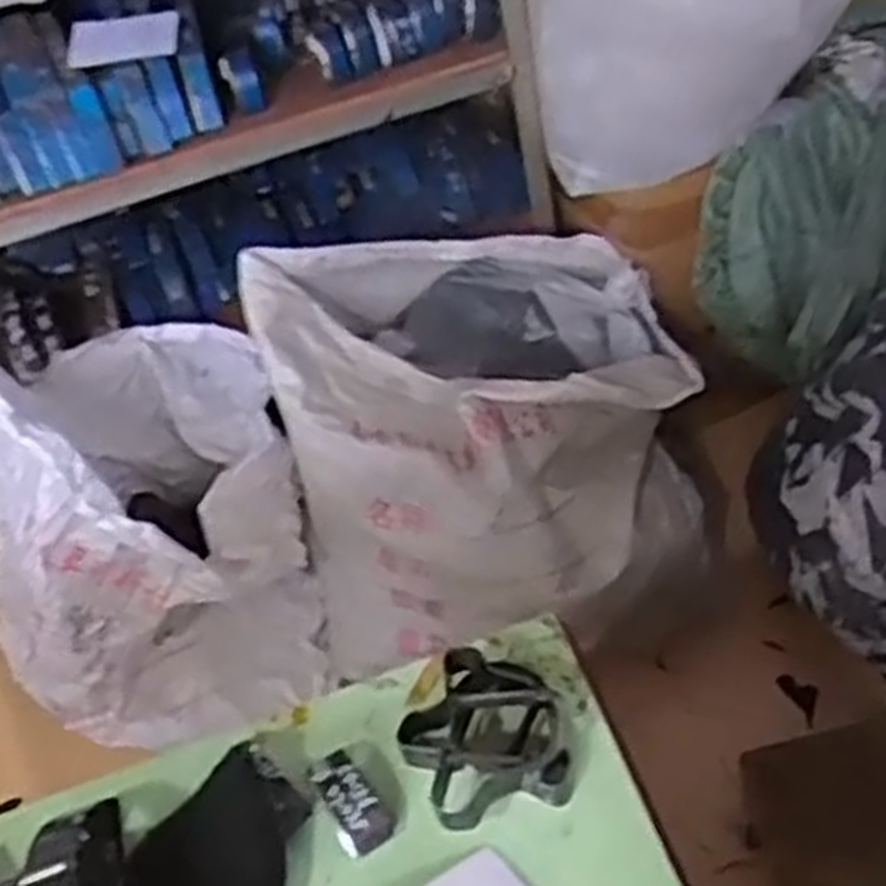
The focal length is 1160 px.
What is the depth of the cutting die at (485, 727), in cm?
82.3
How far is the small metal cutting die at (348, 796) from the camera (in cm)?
81.4
